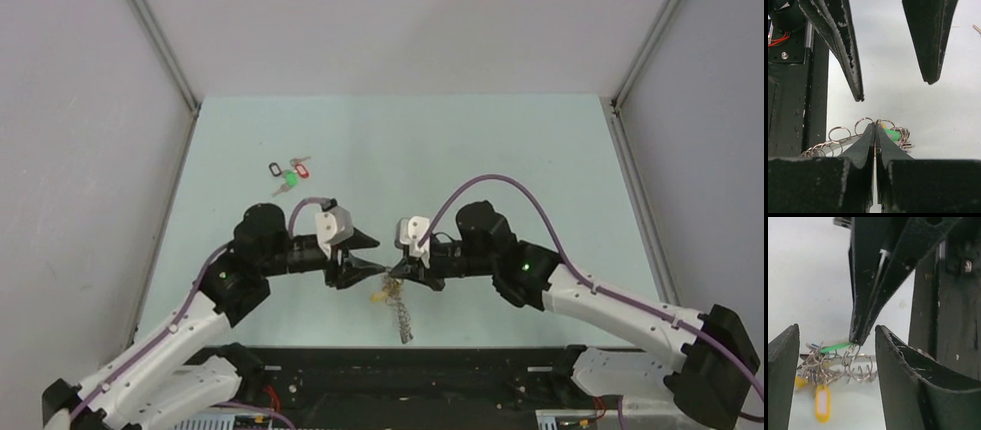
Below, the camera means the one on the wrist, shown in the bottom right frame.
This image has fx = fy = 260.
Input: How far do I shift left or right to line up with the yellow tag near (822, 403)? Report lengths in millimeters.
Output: Compared with the fingertips, the yellow tag near (822, 403) sits off to the side by 22 mm left.
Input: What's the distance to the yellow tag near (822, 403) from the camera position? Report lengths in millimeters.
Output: From where the picture was taken, the yellow tag near (822, 403) is about 352 mm away.
